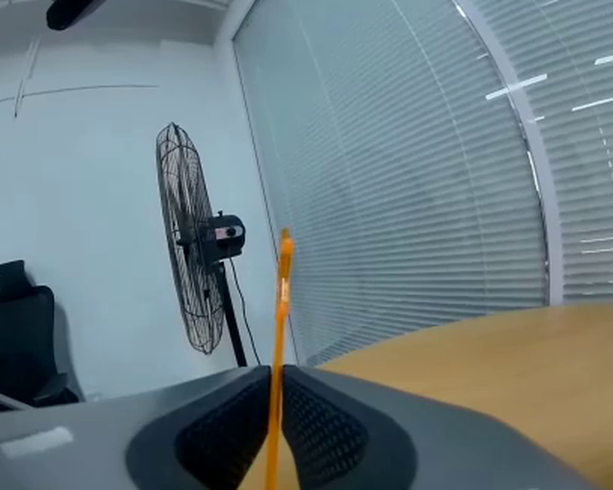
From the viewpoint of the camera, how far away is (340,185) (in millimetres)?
854

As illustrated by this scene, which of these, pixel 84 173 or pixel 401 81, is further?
pixel 84 173

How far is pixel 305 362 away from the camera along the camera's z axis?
1195 millimetres

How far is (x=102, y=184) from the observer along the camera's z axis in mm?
918

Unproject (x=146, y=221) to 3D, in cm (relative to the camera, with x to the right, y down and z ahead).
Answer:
(-85.7, -13.3, 104.5)

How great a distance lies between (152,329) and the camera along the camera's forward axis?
0.99m

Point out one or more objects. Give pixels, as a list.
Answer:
- thin stick (280, 320)

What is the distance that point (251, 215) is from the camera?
1.29m

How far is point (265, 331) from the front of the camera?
1.28 meters

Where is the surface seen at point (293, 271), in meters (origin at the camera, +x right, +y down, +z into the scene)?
(-0.064, 0.134, 1.151)

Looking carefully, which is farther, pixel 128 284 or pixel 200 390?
pixel 128 284

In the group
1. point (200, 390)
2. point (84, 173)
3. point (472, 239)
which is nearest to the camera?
point (200, 390)

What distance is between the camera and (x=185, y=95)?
4.105 ft

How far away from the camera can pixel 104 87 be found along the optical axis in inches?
36.56

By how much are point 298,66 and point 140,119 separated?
0.98 m

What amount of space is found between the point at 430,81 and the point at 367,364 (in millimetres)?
728

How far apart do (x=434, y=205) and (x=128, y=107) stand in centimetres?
166.4

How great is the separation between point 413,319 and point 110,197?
149.5 cm
